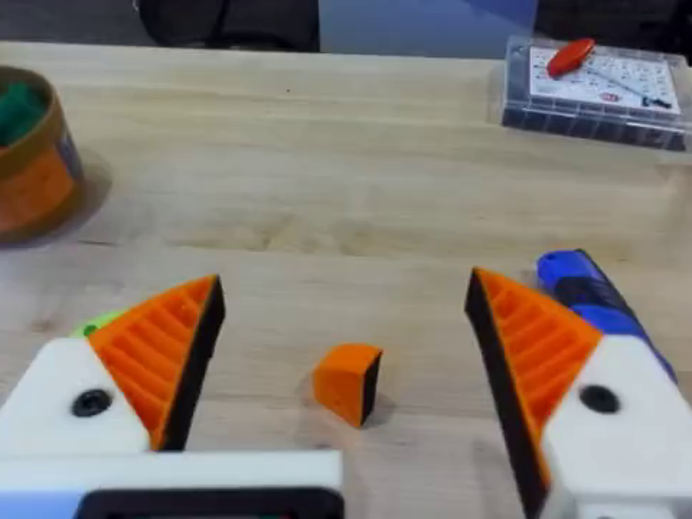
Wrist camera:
depth of the blue screwdriver at pixel (587, 289):
39.7 cm
the small orange-and-black block at pixel (349, 382) vs the surface at (554, 212) farther:
The surface at (554, 212)
the surface at (486, 49) camera distance:
153.7 cm
front-most of the surface at (313, 142), the surface at (38, 182):
The surface at (38, 182)
farther one between the surface at (362, 326) and the surface at (469, 113):
The surface at (469, 113)
distance from camera to the surface at (191, 202):
49.2 cm
true distance the blue screwdriver at pixel (587, 289) to the surface at (313, 142):
29.8 cm
